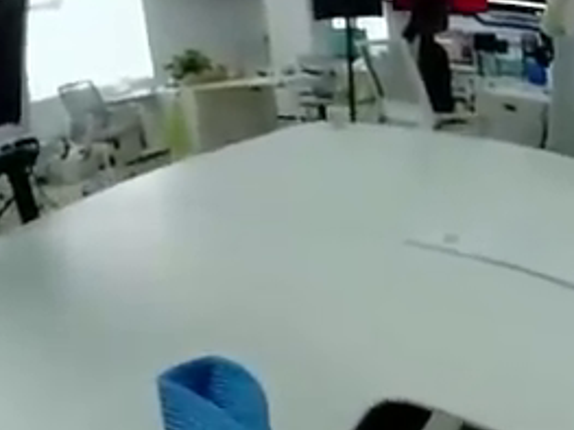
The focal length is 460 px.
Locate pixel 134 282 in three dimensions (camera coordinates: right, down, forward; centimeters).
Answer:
(-12.3, 5.2, 35.6)

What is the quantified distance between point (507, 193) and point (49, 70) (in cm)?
485.2

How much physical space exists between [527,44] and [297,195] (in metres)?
6.587

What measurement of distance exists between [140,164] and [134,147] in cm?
18.6

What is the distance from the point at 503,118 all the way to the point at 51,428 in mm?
2510

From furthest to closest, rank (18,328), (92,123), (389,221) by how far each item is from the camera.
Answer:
(92,123) > (389,221) > (18,328)

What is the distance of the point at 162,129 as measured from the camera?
14.448 feet

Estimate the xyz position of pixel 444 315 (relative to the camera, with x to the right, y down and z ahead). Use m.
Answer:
(0.105, 0.061, 0.290)

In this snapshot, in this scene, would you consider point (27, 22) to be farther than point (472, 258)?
Yes

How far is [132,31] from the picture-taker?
498.3 centimetres

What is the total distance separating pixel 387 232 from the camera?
0.426 m

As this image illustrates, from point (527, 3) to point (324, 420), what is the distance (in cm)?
741.0

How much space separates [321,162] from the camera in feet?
2.295

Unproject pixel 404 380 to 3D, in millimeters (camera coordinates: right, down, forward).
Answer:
(65, 84, 230)

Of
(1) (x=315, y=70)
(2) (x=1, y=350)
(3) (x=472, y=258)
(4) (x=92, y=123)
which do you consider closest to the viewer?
(2) (x=1, y=350)

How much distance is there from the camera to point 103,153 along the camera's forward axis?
394.8 centimetres

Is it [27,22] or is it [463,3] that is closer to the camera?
[27,22]

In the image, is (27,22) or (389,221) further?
(27,22)

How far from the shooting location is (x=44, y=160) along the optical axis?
4105 mm

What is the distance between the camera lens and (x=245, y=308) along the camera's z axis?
30.7 centimetres

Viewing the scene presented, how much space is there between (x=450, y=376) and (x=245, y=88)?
3928mm

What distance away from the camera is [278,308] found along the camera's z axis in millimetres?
305

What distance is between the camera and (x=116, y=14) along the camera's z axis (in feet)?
15.787
